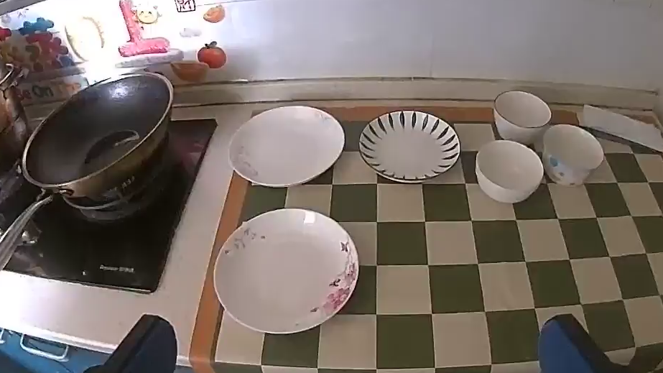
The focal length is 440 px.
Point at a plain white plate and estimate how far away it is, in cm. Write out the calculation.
Location: (287, 145)
Opposite edges: (229, 154), (344, 137)
Apparent span = √((344 - 229)² + (154 - 137)²) = 116 px
Actual span ≈ 21.0 cm
Depth = focal length × actual span / apparent span = 440 × 21.0 / 116 = 79.7 cm
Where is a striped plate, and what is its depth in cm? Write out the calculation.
Location: (409, 145)
Opposite edges: (359, 146), (460, 146)
Apparent span = 460 - 359 = 101 px
Actual span ≈ 17.9 cm
Depth = focal length × actual span / apparent span = 440 × 17.9 / 101 = 78.0 cm
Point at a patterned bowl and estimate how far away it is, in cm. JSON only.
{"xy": [571, 154], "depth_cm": 72.4}
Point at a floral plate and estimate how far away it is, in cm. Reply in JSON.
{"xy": [286, 269], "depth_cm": 63.0}
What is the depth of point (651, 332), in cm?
52.1
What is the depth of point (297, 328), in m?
0.551
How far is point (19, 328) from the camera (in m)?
0.560
